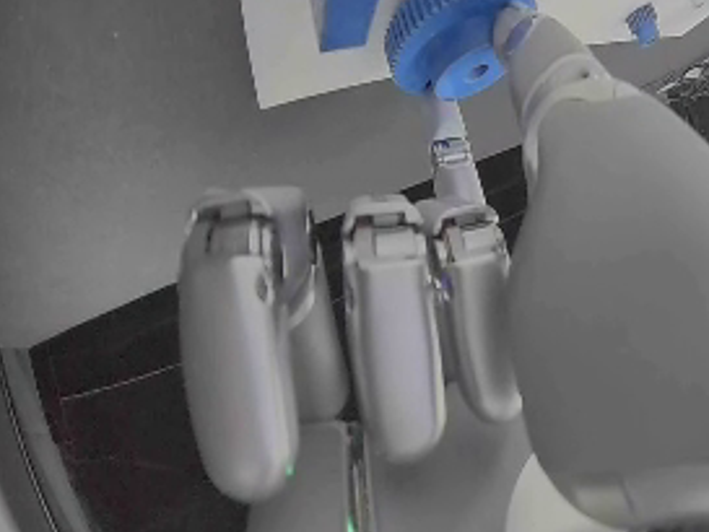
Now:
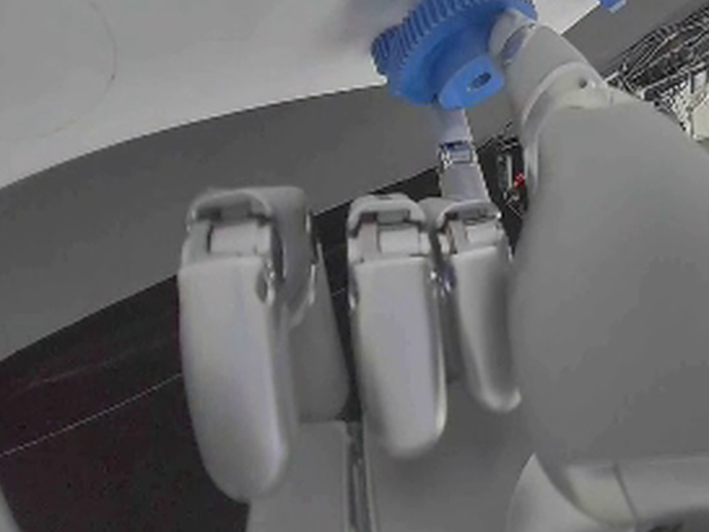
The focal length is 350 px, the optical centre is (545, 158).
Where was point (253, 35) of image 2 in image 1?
out of view
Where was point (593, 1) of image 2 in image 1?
out of view
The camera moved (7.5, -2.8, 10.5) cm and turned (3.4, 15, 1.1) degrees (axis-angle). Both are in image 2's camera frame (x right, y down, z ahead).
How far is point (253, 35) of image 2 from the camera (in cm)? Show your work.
Match in image 1: out of view, so can't triangulate
Depth by eye ≈ 9.3 cm
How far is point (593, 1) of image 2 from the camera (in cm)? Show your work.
Match in image 1: out of view, so can't triangulate
Depth by eye ≈ 25.0 cm
